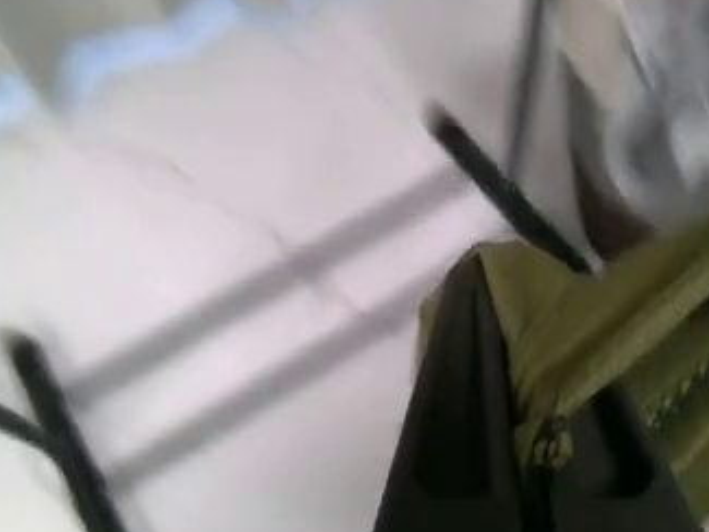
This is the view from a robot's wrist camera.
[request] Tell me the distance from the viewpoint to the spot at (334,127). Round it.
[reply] Approx. 121 centimeters
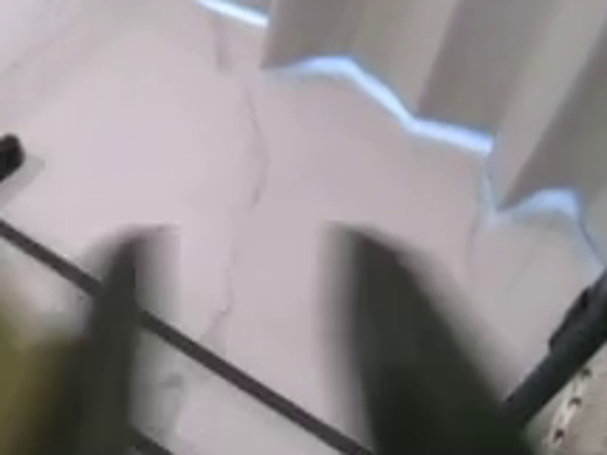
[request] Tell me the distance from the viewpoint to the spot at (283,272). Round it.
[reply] Approx. 127 centimeters
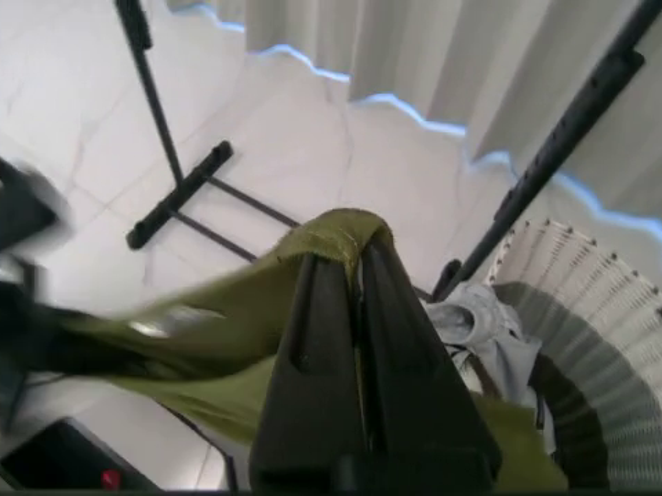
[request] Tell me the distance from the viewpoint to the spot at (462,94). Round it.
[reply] Approx. 130 centimeters
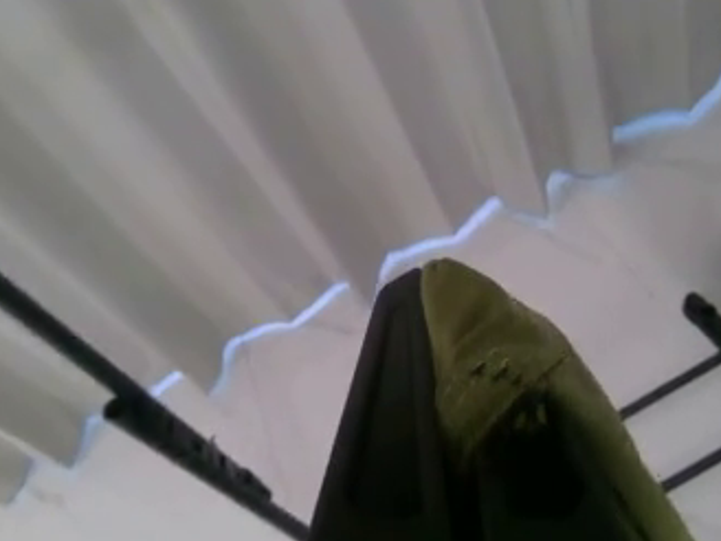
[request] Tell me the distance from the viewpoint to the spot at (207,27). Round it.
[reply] Approx. 112 centimeters
